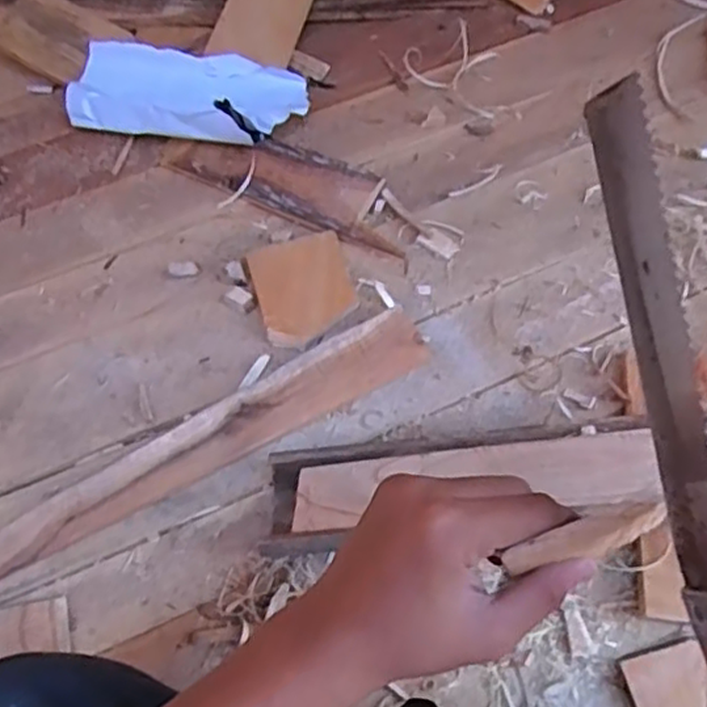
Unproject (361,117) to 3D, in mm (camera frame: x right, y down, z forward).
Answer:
(9, -269, 856)

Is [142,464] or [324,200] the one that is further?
[324,200]

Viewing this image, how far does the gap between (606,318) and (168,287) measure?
432mm

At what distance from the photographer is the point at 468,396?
685 mm

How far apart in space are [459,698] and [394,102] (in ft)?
2.066

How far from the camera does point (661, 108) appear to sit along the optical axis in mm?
851

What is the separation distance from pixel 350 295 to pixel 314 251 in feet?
0.208

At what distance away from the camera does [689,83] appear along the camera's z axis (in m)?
0.867

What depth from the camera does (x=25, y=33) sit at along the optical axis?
0.876 m

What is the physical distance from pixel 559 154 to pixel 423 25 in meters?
0.244

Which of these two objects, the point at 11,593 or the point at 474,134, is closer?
the point at 11,593

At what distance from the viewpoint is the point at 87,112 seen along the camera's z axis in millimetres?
838

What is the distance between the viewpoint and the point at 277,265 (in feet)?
2.449

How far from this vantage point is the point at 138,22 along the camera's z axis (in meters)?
0.897

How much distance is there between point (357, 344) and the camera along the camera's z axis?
2.254 feet

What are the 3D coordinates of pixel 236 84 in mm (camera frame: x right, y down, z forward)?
(-131, -302, 842)

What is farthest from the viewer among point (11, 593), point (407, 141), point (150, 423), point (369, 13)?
point (369, 13)

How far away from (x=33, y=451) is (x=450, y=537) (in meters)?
0.506

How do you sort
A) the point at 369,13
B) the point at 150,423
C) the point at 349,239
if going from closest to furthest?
the point at 150,423, the point at 349,239, the point at 369,13

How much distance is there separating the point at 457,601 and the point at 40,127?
776mm

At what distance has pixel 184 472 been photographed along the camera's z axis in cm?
63.9

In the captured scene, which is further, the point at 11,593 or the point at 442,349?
the point at 442,349

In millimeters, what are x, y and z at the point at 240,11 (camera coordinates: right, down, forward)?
(-134, -406, 893)
